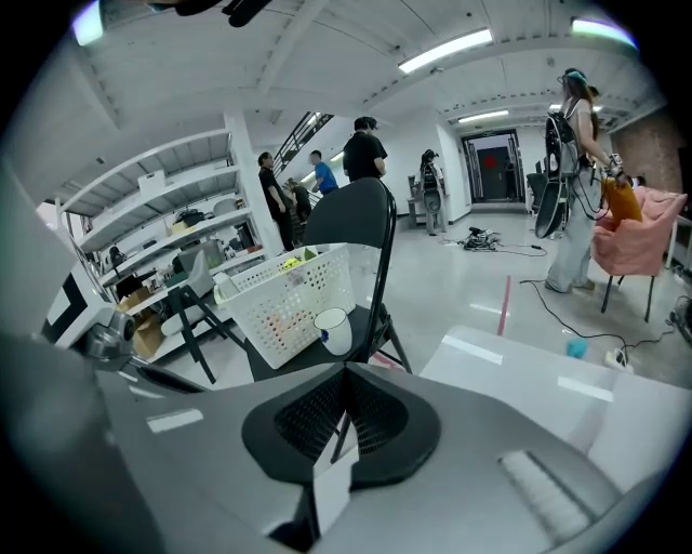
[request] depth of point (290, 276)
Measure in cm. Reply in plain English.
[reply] In camera coordinates, point (290, 276) has a depth of 34.0 centimetres.
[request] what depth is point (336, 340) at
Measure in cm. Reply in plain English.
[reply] From where the picture was taken, point (336, 340) is about 33.6 centimetres away.
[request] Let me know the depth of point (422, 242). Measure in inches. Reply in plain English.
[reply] The z-distance from the camera to point (422, 242) is 99.3 inches.
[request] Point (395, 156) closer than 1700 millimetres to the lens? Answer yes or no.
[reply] no
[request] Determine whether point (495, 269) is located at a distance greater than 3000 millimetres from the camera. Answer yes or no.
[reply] no
